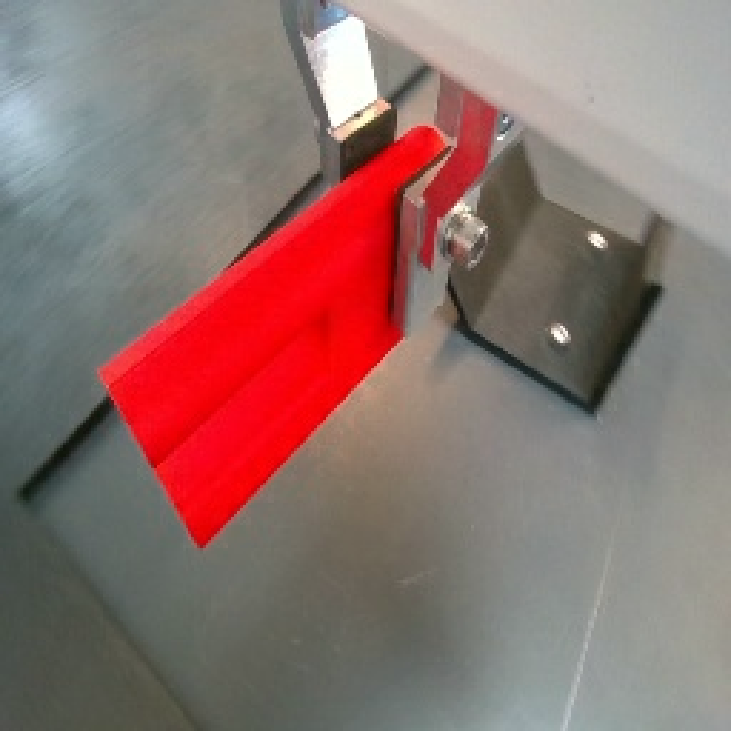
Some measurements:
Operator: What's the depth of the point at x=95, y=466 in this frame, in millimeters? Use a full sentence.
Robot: The point at x=95, y=466 lies at roughly 235 mm from the camera.
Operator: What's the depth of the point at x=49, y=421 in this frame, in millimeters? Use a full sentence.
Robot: The point at x=49, y=421 lies at roughly 229 mm from the camera.
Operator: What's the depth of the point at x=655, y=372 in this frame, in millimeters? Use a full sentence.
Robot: The point at x=655, y=372 lies at roughly 262 mm from the camera.
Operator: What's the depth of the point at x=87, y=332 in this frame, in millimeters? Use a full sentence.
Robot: The point at x=87, y=332 lies at roughly 241 mm from the camera.
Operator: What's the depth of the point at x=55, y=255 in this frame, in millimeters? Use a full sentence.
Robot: The point at x=55, y=255 lies at roughly 236 mm from the camera.
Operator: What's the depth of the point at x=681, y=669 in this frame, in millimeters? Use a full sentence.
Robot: The point at x=681, y=669 lies at roughly 189 mm from the camera.
